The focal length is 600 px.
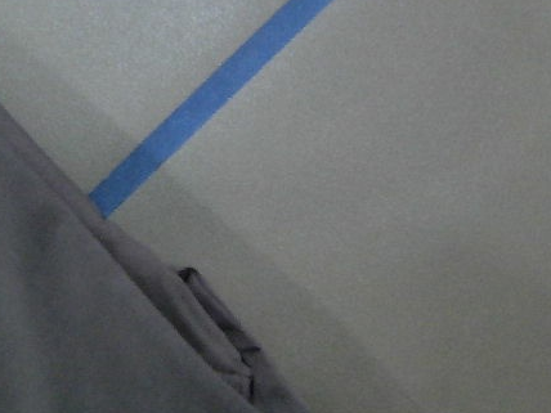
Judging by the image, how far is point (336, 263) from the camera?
17.7cm

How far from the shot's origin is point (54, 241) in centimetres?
18.0

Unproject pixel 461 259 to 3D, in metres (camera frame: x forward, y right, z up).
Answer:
(0.174, 0.053, -0.015)

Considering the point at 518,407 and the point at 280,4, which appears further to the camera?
the point at 280,4

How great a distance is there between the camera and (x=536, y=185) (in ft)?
0.57

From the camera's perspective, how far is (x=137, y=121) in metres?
0.19

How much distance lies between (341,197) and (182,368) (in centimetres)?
6.8

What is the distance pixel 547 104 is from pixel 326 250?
0.08m

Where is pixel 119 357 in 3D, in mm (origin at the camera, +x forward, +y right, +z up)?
(173, -45, -44)

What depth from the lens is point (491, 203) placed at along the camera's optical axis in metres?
0.17

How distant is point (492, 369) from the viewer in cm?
16.9

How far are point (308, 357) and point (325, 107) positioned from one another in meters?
0.07

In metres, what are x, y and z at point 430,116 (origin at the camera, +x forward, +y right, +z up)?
(0.180, 0.047, 0.027)

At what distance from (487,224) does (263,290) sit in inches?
2.66

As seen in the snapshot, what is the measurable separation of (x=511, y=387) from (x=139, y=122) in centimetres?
13.5

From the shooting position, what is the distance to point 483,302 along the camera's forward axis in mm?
171

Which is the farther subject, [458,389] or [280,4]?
[280,4]

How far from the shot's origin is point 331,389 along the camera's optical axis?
17.2 centimetres

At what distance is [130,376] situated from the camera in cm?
17.1
